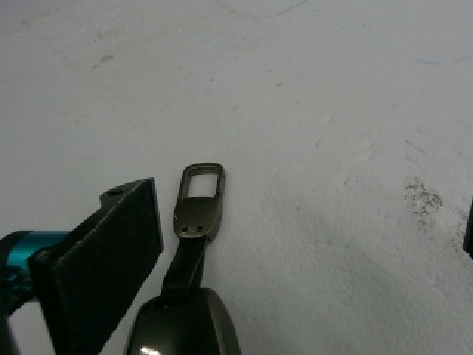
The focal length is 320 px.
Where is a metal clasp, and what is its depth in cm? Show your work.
Position in the image: (198, 210)
Opposite edges: (178, 198), (221, 202)
Apparent size = sqrt((221 - 178)**2 + (202 - 198)**2) = 43 px
Actual size ~ 2.1 cm
Distance = focal length * actual size / apparent size = 320 * 2.1 / 43 = 15.6 cm
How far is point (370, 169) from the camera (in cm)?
16.3
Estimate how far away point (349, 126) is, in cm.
18.0
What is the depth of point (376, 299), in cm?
12.8
